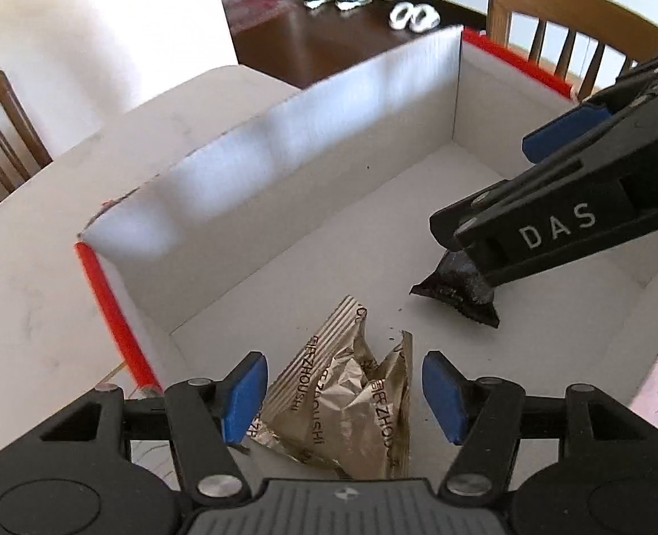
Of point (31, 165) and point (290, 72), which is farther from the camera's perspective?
point (290, 72)

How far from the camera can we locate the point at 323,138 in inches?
9.92

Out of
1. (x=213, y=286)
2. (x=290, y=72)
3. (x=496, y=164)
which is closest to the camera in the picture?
(x=213, y=286)

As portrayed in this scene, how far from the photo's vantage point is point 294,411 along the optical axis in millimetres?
203

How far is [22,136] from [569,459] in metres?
1.124

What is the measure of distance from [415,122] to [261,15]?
2.387 m

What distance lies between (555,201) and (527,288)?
18.4 centimetres

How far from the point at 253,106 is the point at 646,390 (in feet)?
1.361

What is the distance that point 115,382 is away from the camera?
0.256 meters

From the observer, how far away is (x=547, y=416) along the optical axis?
87 mm

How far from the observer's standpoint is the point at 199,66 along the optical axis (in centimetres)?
108.9

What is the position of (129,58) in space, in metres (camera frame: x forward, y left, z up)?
(0.930, 0.528, 0.543)

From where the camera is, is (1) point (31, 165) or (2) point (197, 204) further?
(1) point (31, 165)

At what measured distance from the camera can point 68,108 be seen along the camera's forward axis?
89.2 cm

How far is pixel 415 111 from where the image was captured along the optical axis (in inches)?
11.37

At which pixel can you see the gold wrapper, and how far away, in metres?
(345,415), 0.185 metres

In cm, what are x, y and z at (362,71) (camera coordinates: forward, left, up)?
(23.5, -1.9, 11.7)

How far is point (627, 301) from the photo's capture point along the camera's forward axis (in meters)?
0.237
